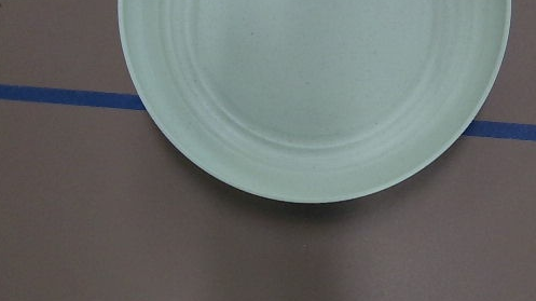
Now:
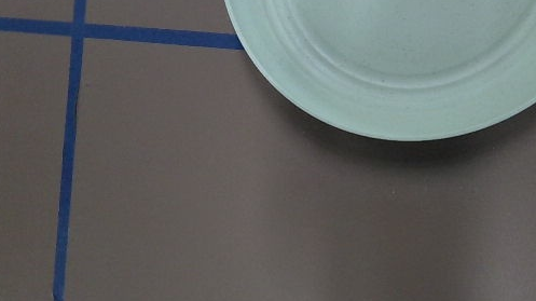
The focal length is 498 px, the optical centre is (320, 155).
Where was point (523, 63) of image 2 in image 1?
[416, 125]
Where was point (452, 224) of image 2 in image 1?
[360, 275]
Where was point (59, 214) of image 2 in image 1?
out of view
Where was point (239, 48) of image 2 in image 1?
[143, 108]
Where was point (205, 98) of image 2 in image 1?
[110, 160]
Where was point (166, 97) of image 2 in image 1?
[67, 159]
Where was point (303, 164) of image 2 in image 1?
[214, 223]
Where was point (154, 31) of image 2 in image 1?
[53, 91]
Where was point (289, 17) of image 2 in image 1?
[195, 81]
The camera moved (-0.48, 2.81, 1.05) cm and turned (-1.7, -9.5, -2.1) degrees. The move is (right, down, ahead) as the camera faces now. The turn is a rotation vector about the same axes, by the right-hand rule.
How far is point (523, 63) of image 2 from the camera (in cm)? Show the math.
In image 1: (416, 125)
Lens distortion: small
Without the rotation = (416, 125) rotated by (1.7, 9.5, 2.1) degrees = (507, 114)
Disparity in y = 114 - 63 = 51 px
Pixels from centre = 114 - 155 = -41 px
Depth = (focal length × move down - pixels from centre × move ahead) / disparity = (498 × 2.81 - (-41) × 1.05) / 51 = (1399.38 - (-43.05)) / 51 = 1442.43 / 51 = 28.3 cm
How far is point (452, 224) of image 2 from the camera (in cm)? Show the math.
In image 1: (360, 275)
Lens distortion: small
Without the rotation = (360, 275) rotated by (1.7, 9.5, 2.1) degrees = (440, 265)
Disparity in y = 265 - 224 = 41 px
Pixels from centre = 265 - 155 = 110 px
Depth = (focal length × move down - pixels from centre × move ahead) / disparity = (498 × 2.81 - 110 × 1.05) / 41 = (1399.38 - 115.5) / 41 = 1283.88 / 41 = 31.3 cm
